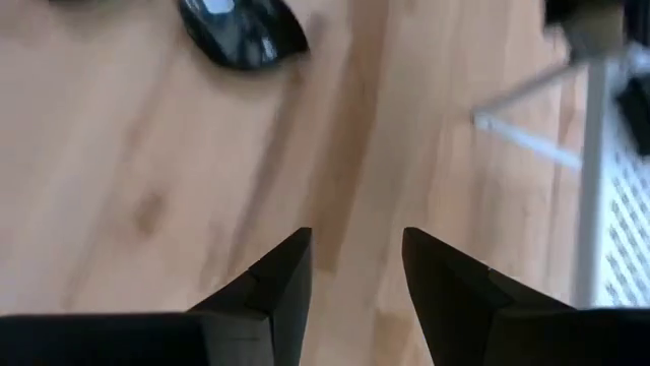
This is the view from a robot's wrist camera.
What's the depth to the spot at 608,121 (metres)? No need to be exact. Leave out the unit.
0.21
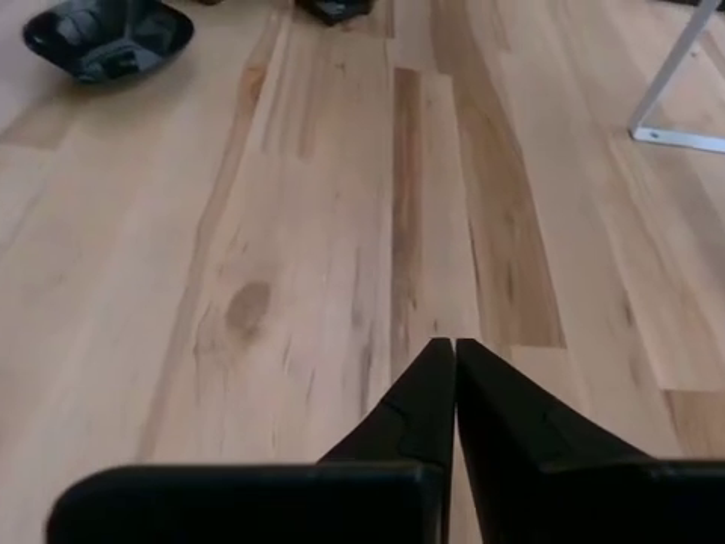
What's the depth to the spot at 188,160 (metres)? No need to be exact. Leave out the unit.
0.28
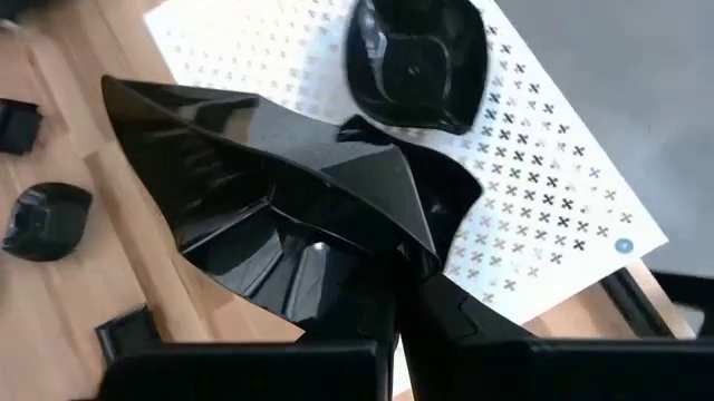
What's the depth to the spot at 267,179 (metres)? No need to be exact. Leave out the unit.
0.10
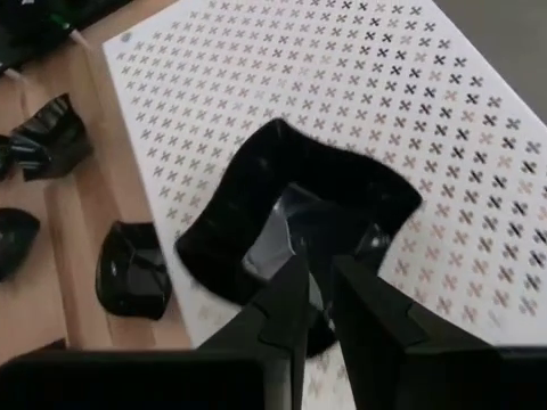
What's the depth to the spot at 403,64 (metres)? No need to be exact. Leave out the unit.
0.22
